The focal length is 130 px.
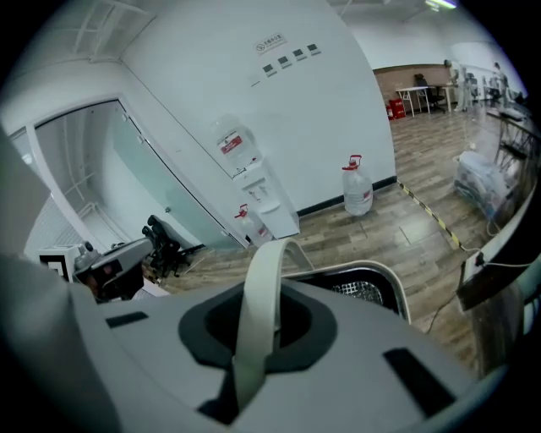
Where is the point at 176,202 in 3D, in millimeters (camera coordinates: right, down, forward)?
(-1092, -154, 1309)

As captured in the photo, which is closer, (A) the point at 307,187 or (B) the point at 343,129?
(B) the point at 343,129

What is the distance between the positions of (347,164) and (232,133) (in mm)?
995

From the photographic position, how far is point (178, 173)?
103.6 cm

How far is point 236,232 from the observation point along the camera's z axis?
1.48 metres

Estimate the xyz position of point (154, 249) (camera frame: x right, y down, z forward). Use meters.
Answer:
(-2.336, 0.682, 2.041)

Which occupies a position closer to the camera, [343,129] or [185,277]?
[343,129]

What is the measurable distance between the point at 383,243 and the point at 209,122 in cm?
172.6

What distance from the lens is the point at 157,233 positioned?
6.661 feet

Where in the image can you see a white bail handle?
[260,297]

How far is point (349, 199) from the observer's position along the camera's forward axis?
3.357 ft

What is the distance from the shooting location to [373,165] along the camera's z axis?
3.117 ft

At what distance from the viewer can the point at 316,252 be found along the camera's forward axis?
3.450 feet

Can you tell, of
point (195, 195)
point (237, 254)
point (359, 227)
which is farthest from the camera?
point (237, 254)

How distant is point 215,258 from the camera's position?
5.851ft

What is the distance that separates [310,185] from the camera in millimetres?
1204

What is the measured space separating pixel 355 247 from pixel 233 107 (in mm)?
1479

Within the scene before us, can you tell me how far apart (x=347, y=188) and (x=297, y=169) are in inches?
18.26
